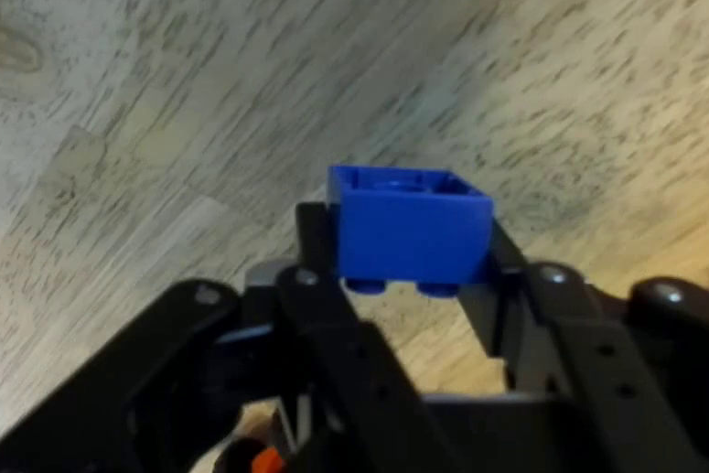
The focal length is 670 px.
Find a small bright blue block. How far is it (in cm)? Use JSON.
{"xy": [411, 215], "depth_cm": 13.8}
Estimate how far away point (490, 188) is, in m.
0.187
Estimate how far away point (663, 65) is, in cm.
16.2
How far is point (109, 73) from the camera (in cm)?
17.0
